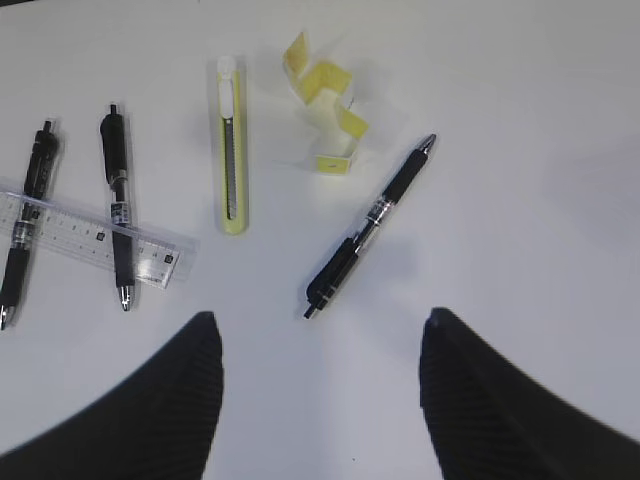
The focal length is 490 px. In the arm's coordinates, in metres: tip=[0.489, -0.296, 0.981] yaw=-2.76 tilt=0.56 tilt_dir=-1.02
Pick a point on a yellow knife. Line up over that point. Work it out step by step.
Yellow knife: at (232, 145)
Where the gripper would land: (344, 298)
Error right in the picture ~ -0.076 m
Error up in the picture ~ 0.106 m
Picture right, in the arm's axes = (cos(yaw), sin(yaw)) = (cos(-2.76), sin(-2.76)) = (-0.928, -0.372)
Picture up, in the arm's axes = (-sin(yaw), cos(yaw)) = (0.372, -0.928)
Move = error right * picture right + error up * picture up = -0.076 * (-0.928, -0.372) + 0.106 * (0.372, -0.928) = (0.110, -0.070) m
New position = tip + move = (0.489, -0.296) + (0.110, -0.070) = (0.599, -0.366) m
Length of the move = sqrt(0.110**2 + (-0.070)**2) = 0.130 m
Already lined up (within 0.02 m)? 0.130 >= 0.02, so no
